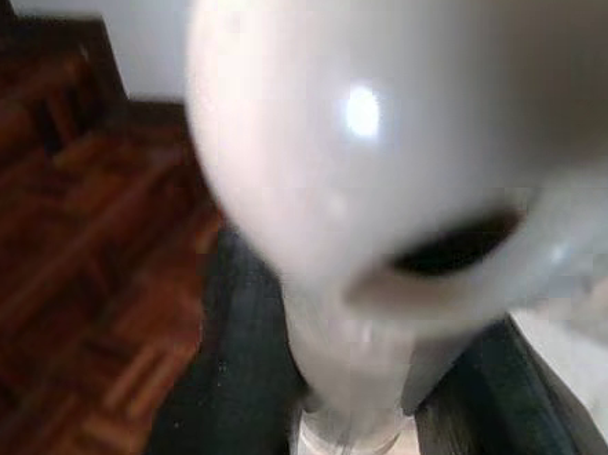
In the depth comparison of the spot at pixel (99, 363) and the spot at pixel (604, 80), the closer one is the spot at pixel (604, 80).
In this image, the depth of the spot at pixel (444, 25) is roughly 5.3 centimeters.
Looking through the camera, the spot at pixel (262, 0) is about 6.3 centimeters away.
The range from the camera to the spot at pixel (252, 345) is 6.4 centimeters.
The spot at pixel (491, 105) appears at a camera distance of 5.4 centimeters.
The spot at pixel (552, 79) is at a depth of 5.2 centimeters.
